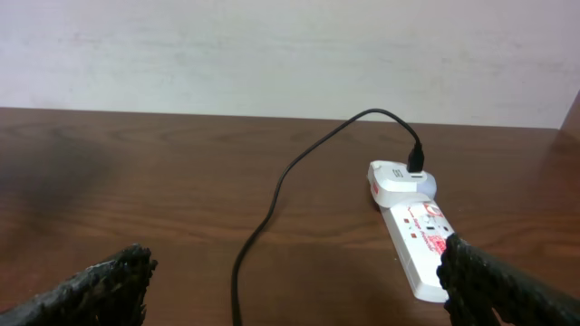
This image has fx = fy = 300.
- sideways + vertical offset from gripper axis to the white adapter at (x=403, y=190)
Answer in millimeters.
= 129 right; 95 down
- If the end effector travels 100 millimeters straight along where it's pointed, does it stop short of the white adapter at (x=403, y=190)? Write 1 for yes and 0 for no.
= 1
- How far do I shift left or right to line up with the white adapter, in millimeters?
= 129 right
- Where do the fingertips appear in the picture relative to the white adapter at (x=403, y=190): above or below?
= below
